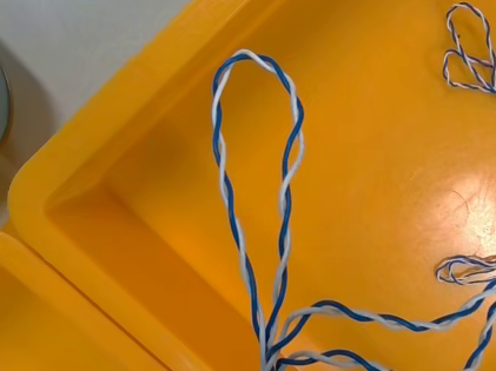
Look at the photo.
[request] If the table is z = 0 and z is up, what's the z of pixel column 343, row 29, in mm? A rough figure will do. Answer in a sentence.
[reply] Relative to the table, the height of pixel column 343, row 29 is 0mm.
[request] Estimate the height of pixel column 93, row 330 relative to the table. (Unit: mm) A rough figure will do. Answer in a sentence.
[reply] Measured up from the table, pixel column 93, row 330 is at 67mm.
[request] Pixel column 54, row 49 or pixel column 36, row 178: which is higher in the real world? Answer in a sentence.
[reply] The one that's higher is pixel column 36, row 178.
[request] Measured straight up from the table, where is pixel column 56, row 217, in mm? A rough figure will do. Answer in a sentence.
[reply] Measured up from the table, pixel column 56, row 217 is at 61mm.
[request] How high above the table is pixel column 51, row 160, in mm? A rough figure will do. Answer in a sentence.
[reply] Pixel column 51, row 160 is 67mm above the table.
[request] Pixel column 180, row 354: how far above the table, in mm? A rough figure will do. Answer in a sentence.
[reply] Pixel column 180, row 354 is 66mm above the table.
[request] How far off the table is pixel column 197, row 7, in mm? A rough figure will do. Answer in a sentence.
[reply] Pixel column 197, row 7 is 67mm above the table.
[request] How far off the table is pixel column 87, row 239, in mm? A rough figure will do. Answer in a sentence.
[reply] Relative to the table, the height of pixel column 87, row 239 is 56mm.
